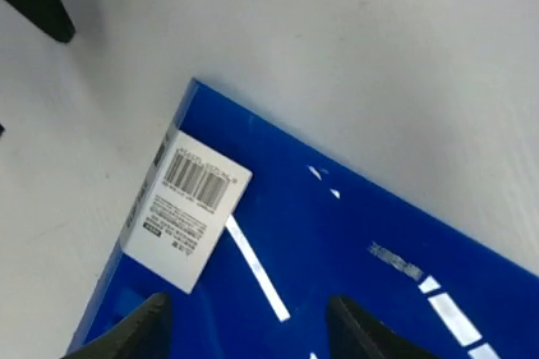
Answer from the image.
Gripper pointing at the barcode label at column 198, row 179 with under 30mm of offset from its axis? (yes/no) no
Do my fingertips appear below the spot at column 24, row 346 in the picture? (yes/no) no
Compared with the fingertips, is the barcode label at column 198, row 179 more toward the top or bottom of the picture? top
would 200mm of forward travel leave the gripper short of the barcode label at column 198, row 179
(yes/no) no
